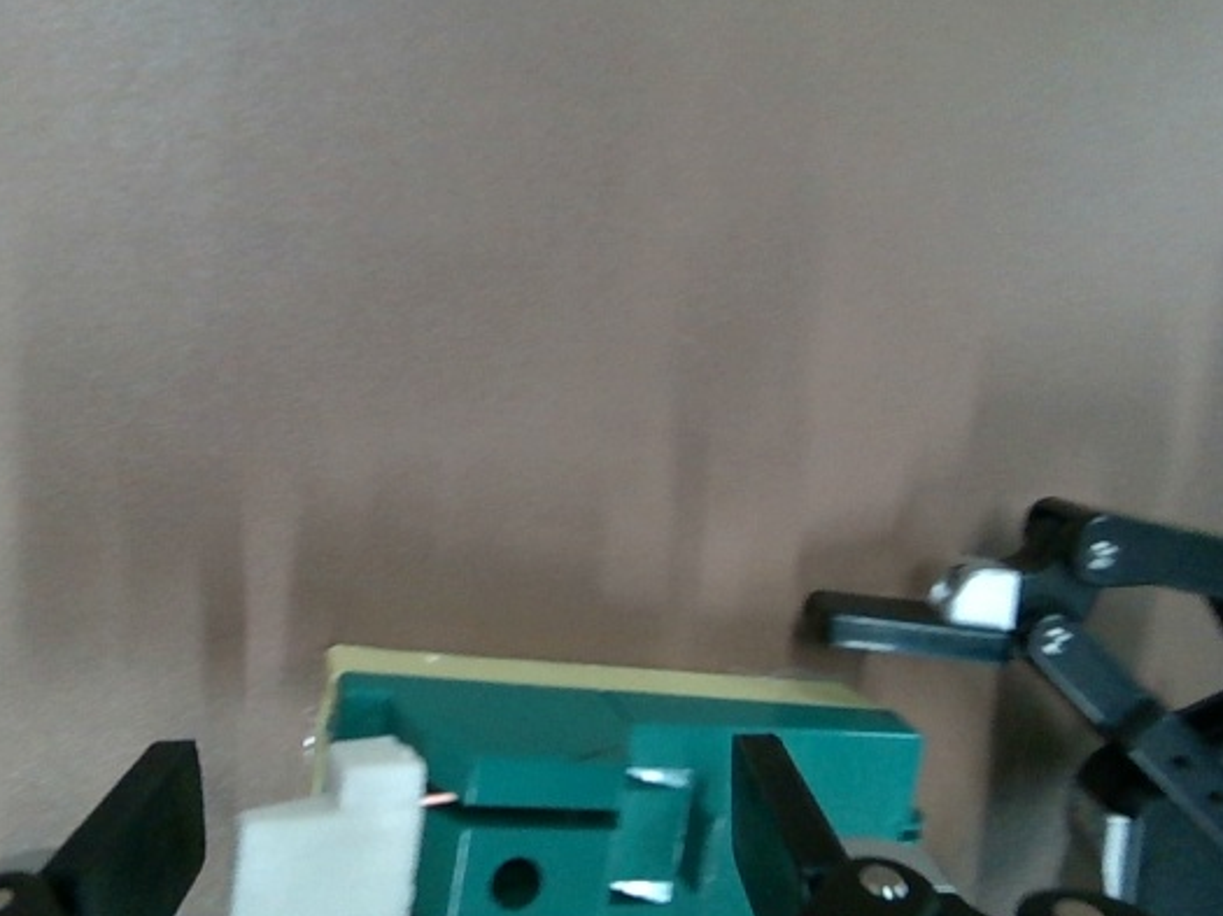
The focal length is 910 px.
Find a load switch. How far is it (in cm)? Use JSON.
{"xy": [616, 758], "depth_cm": 14.7}
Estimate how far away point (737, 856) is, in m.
0.145
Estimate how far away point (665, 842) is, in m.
0.164
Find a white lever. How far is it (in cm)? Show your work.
Location: (324, 884)
Edge pixels: (238, 843), (416, 865)
Size in the image = √((416 − 238)² + (865 − 843)²) = 179 px
Physical size ≈ 2.6 cm
Distance from the camera = focal length × physical size / size in the image = 910 × 2.6 / 179 = 13.2 cm
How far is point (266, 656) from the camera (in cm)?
17.5
